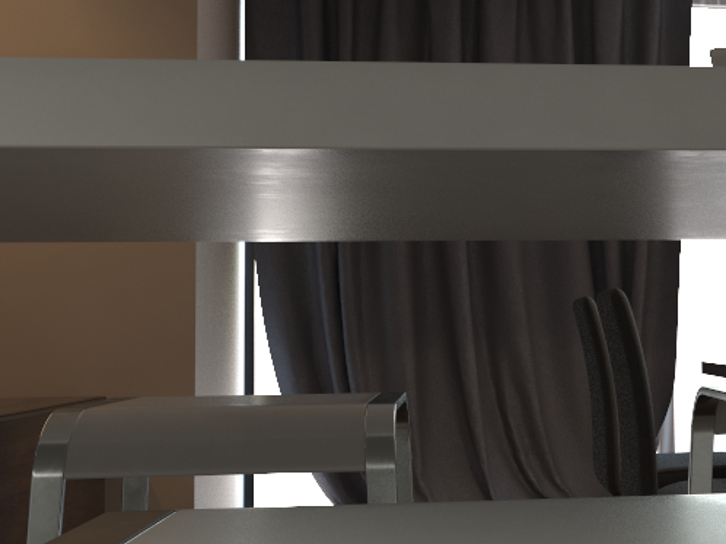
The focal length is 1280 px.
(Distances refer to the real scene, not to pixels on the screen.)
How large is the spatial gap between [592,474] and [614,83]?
17.6 ft

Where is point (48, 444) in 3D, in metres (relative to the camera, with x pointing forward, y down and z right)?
(1.34, 0.17, -0.30)

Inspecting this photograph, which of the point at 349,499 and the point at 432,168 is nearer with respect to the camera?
the point at 432,168

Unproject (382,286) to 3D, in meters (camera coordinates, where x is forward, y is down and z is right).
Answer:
(5.68, 0.06, 0.09)

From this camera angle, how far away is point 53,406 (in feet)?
12.0

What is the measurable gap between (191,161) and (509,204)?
277 millimetres

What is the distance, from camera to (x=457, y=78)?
1.98 feet

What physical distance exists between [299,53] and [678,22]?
175 cm

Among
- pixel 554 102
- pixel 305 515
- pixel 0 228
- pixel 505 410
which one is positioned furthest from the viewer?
pixel 505 410

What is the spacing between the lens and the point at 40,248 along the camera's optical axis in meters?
4.20

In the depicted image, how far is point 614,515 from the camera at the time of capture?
0.50 meters

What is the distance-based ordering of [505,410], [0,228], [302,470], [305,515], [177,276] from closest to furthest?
[305,515]
[0,228]
[302,470]
[177,276]
[505,410]

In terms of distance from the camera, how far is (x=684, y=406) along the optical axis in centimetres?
593

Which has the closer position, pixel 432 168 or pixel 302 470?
pixel 432 168

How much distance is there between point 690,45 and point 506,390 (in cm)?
181

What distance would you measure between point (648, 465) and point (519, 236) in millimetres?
1736

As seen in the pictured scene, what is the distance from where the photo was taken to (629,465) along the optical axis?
9.59 feet

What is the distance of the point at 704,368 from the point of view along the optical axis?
13.3 ft

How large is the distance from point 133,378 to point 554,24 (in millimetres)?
2694

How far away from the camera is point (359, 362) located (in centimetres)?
564

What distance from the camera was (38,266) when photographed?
4.20 metres

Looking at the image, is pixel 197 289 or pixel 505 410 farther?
pixel 505 410

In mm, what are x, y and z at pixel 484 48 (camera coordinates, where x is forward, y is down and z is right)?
(5783, -1006, 544)
